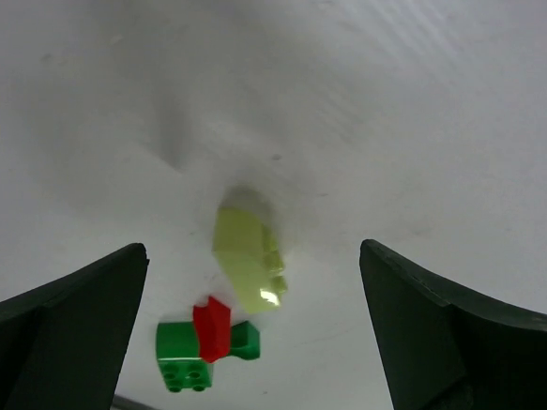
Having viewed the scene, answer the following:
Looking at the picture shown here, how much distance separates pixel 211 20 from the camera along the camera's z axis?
0.141m

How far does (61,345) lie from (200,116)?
108mm

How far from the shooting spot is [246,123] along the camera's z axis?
166 mm

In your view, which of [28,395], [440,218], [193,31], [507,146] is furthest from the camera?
[440,218]

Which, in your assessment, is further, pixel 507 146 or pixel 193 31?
pixel 507 146

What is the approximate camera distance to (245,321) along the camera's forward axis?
24.4 centimetres

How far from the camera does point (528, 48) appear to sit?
15.3 centimetres

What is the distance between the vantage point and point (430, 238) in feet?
0.691

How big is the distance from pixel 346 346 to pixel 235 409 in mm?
119

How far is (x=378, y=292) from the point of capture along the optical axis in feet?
0.417

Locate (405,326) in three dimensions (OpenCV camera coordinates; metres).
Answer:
(0.037, 0.034, 0.103)

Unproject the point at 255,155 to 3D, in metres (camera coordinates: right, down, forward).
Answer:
(-0.009, -0.024, 0.176)

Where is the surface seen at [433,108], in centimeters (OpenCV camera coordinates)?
(7.2, -4.3, 16.6)

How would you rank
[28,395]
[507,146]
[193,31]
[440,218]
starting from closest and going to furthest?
1. [28,395]
2. [193,31]
3. [507,146]
4. [440,218]

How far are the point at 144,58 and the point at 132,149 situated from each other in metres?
0.043

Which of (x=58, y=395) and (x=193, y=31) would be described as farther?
(x=193, y=31)

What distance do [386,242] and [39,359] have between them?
17.5 cm

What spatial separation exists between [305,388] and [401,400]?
0.208 meters

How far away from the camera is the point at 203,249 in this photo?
20.7 cm

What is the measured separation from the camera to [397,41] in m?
0.149

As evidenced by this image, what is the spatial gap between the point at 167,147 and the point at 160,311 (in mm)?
118

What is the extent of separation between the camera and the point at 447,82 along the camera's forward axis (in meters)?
0.160

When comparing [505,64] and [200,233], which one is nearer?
[505,64]
